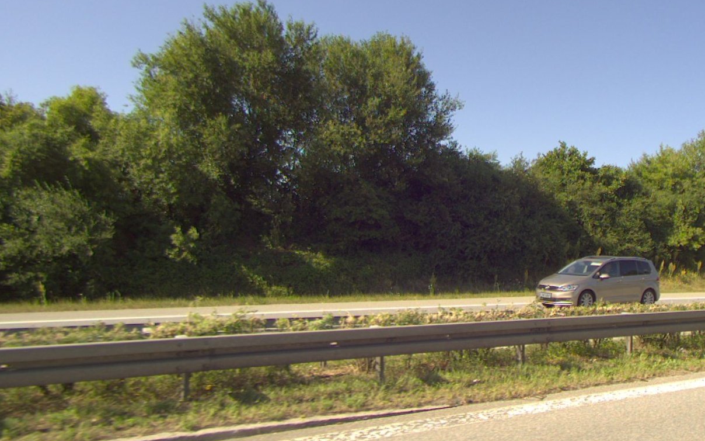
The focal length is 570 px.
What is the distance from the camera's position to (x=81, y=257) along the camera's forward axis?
1914 centimetres

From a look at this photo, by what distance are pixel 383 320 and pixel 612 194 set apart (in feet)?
102

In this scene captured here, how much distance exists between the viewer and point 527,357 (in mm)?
7148

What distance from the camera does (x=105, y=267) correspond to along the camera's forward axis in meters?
20.2

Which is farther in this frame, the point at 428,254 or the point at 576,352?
the point at 428,254

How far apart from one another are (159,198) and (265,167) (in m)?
4.10

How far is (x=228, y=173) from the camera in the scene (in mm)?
23898

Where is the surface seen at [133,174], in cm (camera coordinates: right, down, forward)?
(-793, -160, 2274)

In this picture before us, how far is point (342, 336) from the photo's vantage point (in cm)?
587

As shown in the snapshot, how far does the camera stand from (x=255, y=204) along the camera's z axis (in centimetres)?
2222

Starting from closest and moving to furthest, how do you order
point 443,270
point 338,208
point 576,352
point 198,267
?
point 576,352
point 198,267
point 338,208
point 443,270

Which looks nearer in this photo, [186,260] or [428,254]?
[186,260]

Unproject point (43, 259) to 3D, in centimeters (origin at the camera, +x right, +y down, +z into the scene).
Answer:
(-900, 113, 1841)

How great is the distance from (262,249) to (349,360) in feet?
56.1

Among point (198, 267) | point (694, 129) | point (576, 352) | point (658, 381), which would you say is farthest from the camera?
point (694, 129)

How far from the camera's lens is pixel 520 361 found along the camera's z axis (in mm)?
6920

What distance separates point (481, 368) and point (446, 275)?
19010 mm

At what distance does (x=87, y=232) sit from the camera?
19252mm

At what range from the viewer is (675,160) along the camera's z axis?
35104 millimetres

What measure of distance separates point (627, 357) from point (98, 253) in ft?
57.1

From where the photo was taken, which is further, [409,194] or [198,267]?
[409,194]

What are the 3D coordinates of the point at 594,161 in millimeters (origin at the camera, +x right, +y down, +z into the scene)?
(14904, -3538, 33980)

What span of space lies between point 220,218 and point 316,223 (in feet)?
13.5
